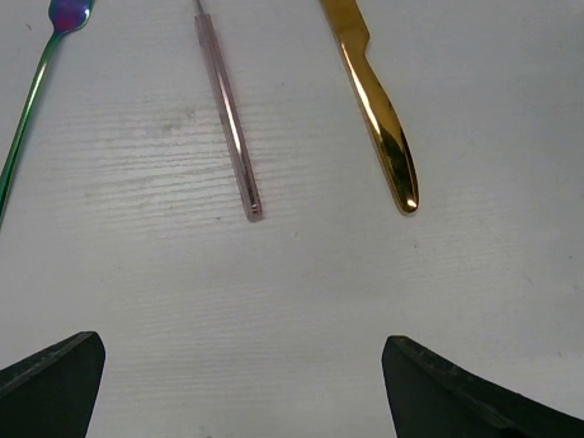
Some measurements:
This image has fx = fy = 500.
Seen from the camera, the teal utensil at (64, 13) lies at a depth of 28.2cm.
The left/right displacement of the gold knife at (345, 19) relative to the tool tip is 5.3cm to the right.
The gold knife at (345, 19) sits 27.9cm from the camera.
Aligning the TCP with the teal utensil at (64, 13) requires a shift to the left.
